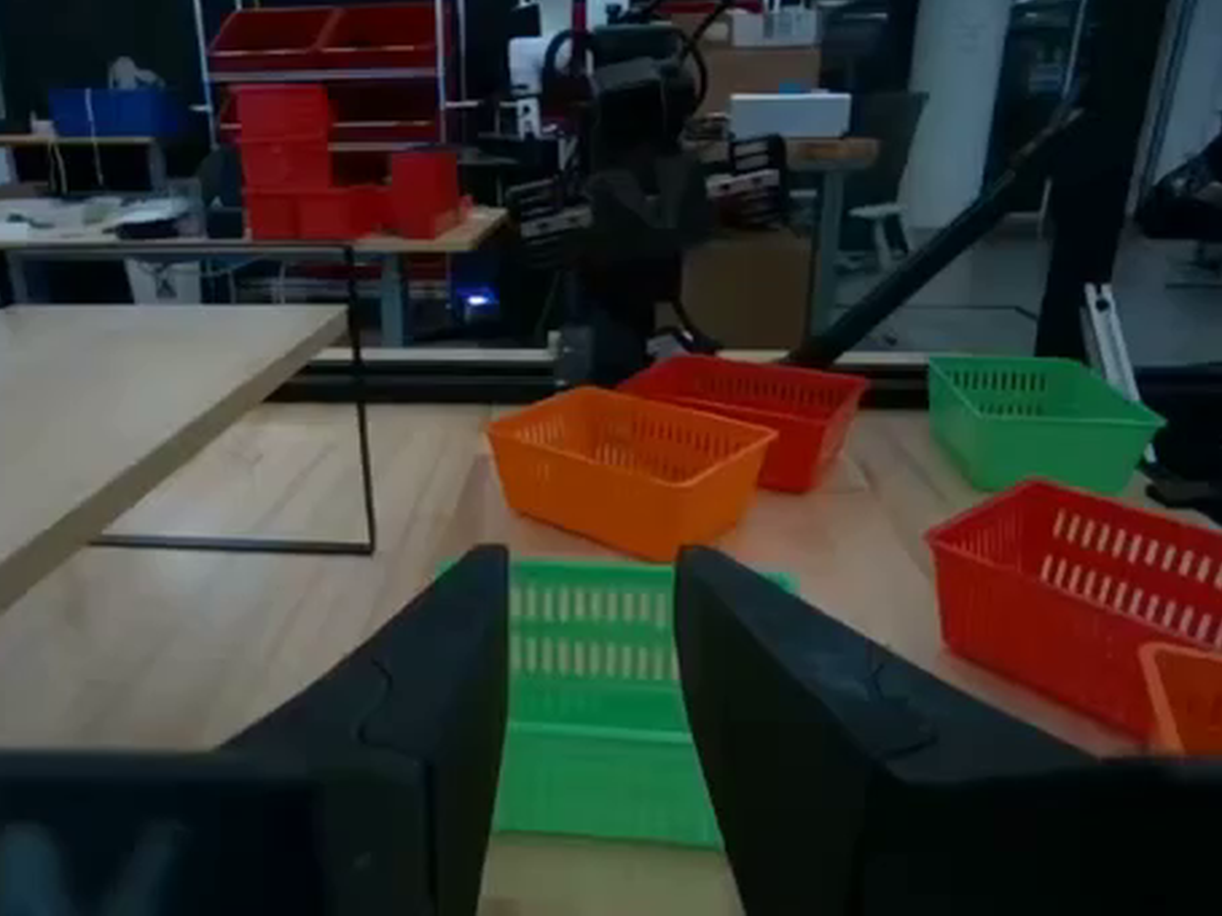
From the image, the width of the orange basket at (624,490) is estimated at seventeen centimetres.
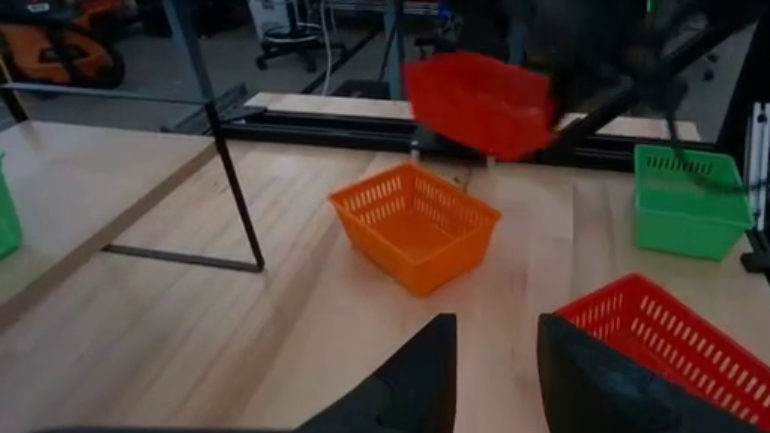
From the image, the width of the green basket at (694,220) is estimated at thirteen centimetres.
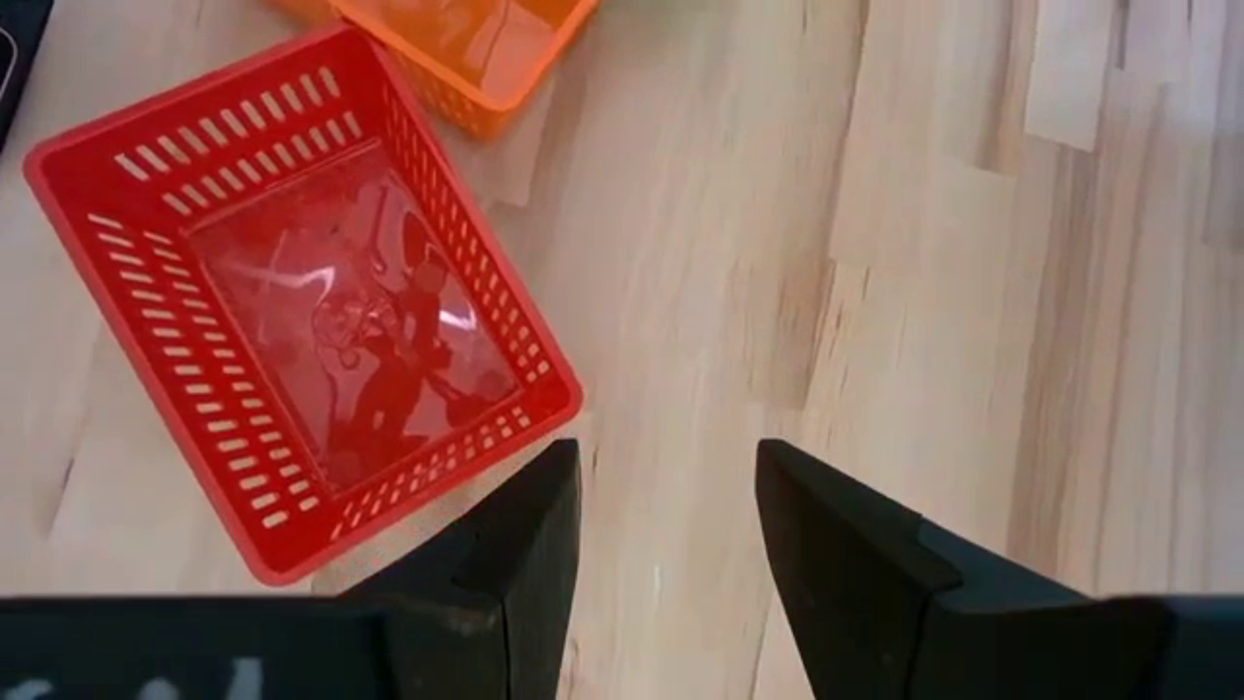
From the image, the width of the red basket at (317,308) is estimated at eleven centimetres.
